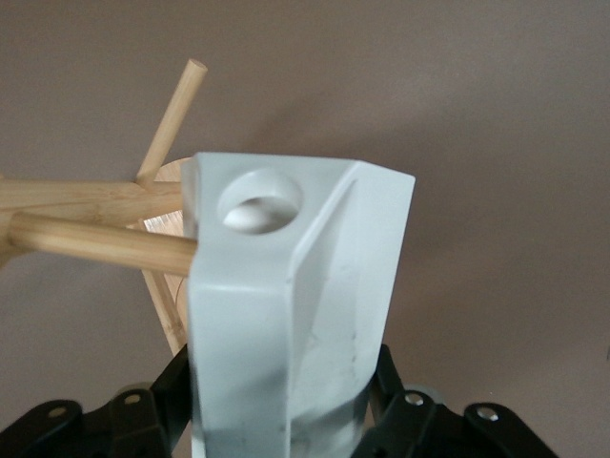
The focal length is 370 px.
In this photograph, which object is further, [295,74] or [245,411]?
[295,74]

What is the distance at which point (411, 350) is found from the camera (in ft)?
1.305

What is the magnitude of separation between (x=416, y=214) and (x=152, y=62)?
0.292 metres

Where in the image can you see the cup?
[296, 315]

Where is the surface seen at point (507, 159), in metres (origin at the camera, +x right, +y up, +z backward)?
(0.207, 0.076, -0.380)

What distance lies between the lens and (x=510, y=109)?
37.4 cm

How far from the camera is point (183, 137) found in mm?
350

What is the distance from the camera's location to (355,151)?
365mm

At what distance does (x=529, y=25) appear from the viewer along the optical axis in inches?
14.35

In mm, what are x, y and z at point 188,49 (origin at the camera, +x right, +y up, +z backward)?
(-111, 170, -340)

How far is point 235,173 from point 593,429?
0.543 meters

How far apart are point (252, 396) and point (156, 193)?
17.4 centimetres

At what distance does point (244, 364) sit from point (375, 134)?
1.033ft

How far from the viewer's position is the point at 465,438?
0.101 metres

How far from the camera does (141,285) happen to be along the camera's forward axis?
14.30 inches

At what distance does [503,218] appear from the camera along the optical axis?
388mm

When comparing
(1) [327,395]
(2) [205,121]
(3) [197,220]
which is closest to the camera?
(3) [197,220]

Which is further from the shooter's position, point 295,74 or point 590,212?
point 590,212

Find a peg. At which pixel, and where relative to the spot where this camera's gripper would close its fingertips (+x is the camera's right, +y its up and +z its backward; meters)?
[95,242], offset (-0.043, 0.060, 0.073)
